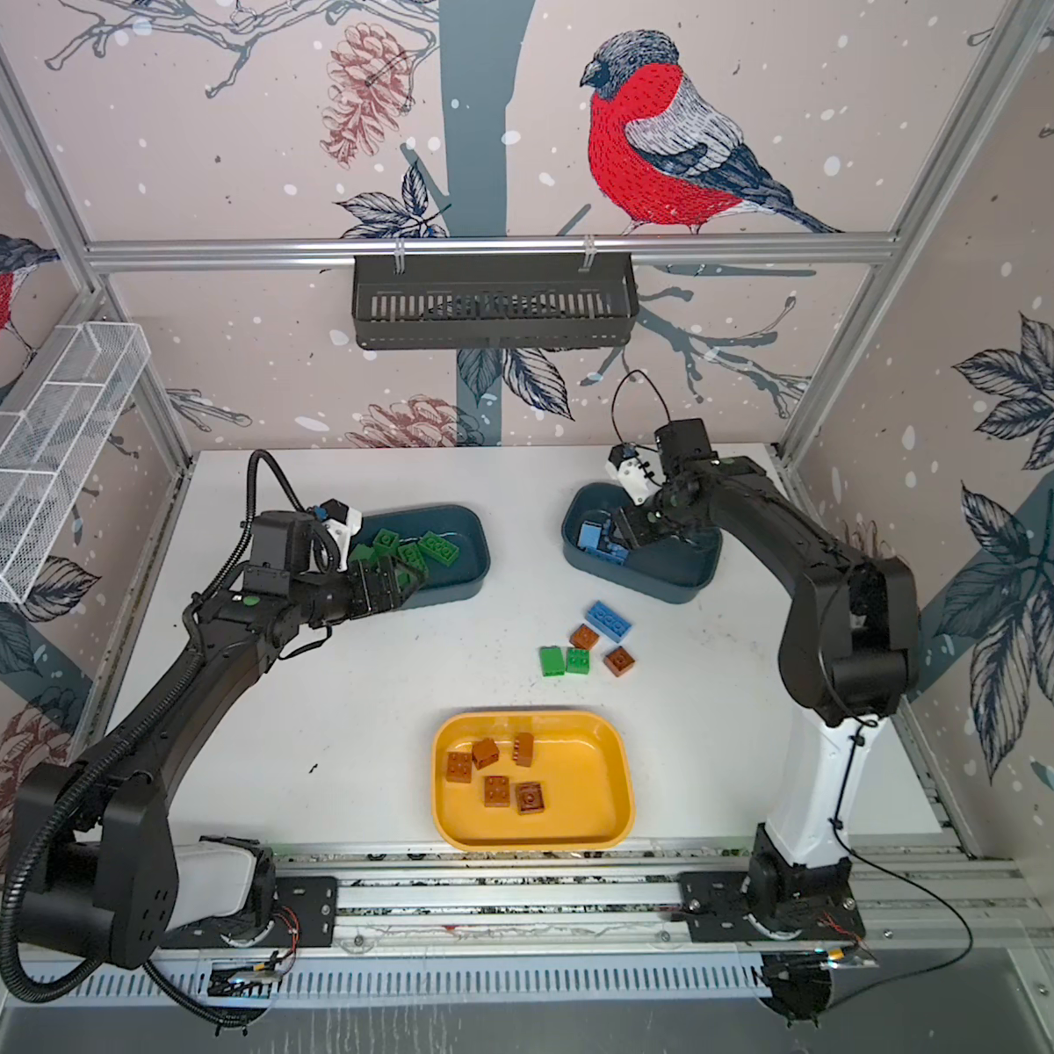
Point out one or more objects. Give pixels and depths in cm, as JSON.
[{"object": "long green lego brick", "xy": [435, 544], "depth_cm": 108.6}, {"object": "white wire mesh shelf", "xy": [30, 465], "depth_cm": 80.0}, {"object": "brown lego brick", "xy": [617, 660], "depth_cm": 94.6}, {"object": "black hanging wire basket", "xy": [400, 299], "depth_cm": 97.7}]
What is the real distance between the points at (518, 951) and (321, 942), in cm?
22.4
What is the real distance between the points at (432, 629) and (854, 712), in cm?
57.9
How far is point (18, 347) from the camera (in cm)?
86.5
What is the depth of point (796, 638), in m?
0.57
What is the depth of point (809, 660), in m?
0.55
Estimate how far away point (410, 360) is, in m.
1.15
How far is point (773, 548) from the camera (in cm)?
62.5
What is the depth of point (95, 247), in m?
0.96
